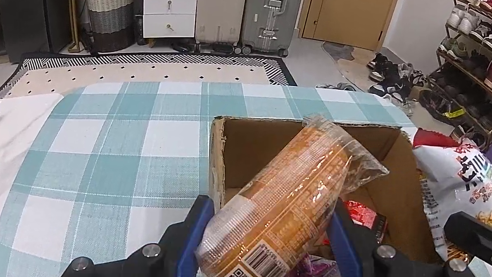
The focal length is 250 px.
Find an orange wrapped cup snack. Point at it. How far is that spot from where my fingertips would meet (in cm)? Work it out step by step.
Where the fingertips would meet: pixel (269, 201), depth ≈ 13.1 cm
Orange wrapped cup snack: pixel (288, 194), depth ≈ 11.0 cm
Ahead = object depth - fingertip depth = 11.0 - 13.1 = -2.1 cm
Right of the fingertips ≈ 0.8 cm
Down from the fingertips ≈ -0.8 cm
Straight-line distance = √(ahead² + right² + down²) = √((-2.1)² + 0.8² + (-0.8)²) = 2.4 cm
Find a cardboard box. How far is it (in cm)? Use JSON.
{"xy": [217, 165], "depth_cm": 19.4}
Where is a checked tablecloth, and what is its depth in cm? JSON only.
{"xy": [110, 158], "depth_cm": 31.2}
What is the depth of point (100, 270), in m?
0.062
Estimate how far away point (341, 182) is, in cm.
11.7
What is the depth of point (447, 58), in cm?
163.5
